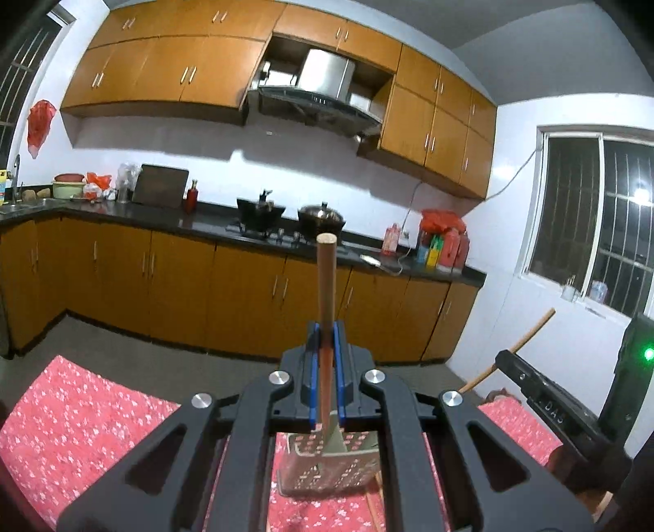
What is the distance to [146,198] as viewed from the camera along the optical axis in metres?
1.418

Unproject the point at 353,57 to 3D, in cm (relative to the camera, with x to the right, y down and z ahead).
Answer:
(18.8, -141.9, 125.6)

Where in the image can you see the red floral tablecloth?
(82,418)

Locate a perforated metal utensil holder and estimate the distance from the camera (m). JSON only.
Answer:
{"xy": [327, 467], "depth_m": 0.218}

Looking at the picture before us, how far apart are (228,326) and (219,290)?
224mm

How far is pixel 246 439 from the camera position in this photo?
0.051m

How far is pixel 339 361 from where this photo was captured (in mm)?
91

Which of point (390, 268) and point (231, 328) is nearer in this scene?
point (231, 328)

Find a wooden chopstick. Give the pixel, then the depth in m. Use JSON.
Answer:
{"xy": [326, 282], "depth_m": 0.099}

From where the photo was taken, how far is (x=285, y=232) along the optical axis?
4.975ft

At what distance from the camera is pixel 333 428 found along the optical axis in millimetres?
275

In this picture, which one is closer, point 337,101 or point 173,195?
point 337,101

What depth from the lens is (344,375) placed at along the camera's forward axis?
0.083 meters

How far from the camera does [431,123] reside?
1503 millimetres

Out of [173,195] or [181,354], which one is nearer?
[181,354]

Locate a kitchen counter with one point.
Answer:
[204,221]

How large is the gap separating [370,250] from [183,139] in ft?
5.418

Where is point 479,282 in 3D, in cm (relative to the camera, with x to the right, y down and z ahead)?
(123.3, 12.0, 174.8)

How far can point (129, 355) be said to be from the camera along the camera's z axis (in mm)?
1053

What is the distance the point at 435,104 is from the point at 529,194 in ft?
3.240

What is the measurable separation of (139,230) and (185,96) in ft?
2.762
